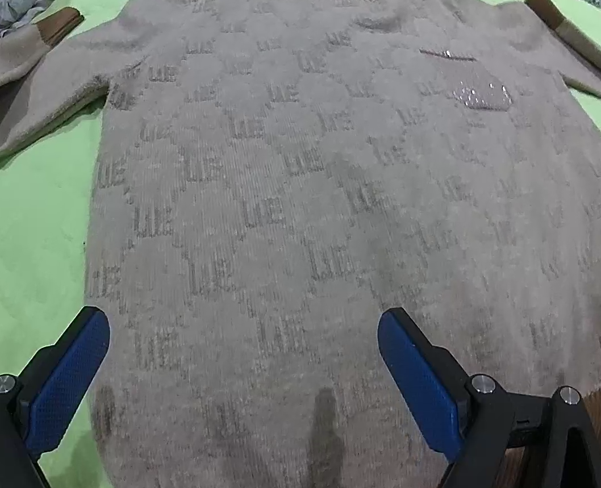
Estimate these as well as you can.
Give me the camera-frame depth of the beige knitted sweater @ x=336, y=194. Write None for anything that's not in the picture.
Close to 21.9 cm.
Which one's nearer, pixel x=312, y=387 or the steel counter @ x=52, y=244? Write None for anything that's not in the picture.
None
